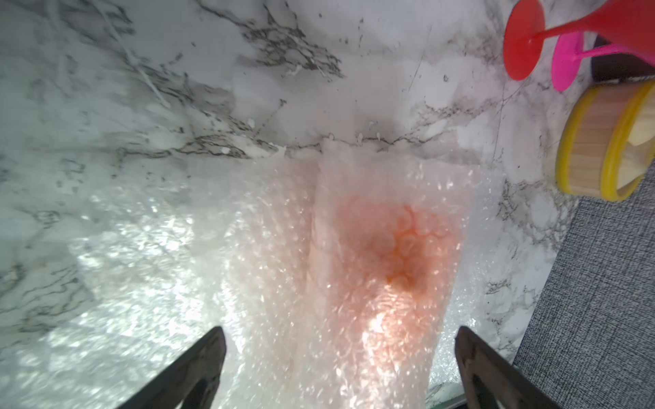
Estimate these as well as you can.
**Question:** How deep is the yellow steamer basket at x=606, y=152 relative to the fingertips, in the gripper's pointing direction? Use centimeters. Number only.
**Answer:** 24.6

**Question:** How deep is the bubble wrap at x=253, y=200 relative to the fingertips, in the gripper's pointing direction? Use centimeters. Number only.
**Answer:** 8.3

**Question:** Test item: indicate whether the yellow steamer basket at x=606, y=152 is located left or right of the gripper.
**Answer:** right

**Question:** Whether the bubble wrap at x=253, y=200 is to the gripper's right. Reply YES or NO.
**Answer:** NO

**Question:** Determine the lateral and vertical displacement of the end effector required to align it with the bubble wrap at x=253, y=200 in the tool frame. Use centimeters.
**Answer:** left 5.7, up 2.0

